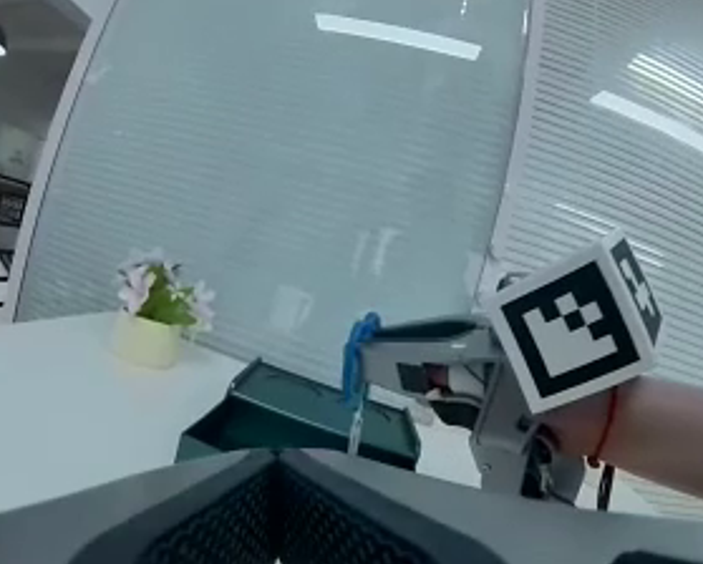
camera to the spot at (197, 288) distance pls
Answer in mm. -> It's about 675 millimeters away.
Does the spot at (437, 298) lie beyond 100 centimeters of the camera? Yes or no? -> no
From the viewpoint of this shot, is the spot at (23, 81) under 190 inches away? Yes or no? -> yes
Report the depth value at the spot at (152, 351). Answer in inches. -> 22.7 inches or so.
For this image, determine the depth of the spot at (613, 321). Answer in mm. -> Estimated at 169 millimeters.
